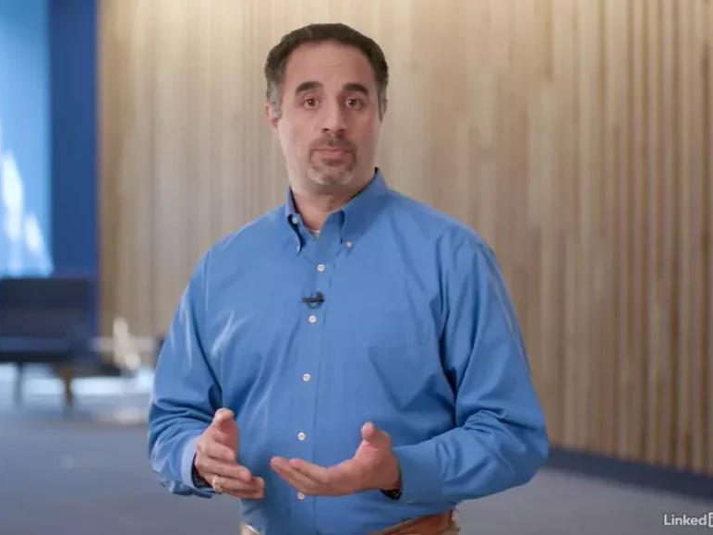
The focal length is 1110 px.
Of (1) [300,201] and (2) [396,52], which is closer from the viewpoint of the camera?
(1) [300,201]

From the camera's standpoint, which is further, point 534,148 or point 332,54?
point 534,148

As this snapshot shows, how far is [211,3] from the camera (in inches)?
335

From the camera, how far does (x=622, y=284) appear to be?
5.38m

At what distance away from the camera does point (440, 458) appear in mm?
1435

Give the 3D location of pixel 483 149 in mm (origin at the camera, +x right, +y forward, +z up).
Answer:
(687, 6039, 640)

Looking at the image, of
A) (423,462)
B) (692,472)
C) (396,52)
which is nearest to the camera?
(423,462)

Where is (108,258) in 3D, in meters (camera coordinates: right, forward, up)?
(-2.16, 9.63, 0.08)

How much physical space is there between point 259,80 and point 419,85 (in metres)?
1.94

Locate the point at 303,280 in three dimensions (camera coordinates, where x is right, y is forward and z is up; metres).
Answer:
(-0.08, 1.57, -0.02)

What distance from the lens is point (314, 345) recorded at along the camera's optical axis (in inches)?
60.1

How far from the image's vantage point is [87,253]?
33.3 feet

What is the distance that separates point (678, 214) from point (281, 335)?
12.7 ft

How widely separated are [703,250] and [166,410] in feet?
12.5

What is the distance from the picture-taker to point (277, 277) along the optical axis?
1581 millimetres

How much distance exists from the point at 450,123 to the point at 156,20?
3.75 meters

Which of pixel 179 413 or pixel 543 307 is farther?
pixel 543 307

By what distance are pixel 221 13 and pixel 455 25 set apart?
2.75 metres

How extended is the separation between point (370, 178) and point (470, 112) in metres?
4.57

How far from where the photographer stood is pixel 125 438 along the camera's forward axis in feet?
22.6

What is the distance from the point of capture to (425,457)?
142 cm

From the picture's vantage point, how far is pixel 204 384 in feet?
5.33

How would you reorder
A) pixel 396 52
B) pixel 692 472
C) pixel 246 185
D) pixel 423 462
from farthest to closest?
pixel 246 185 → pixel 396 52 → pixel 692 472 → pixel 423 462
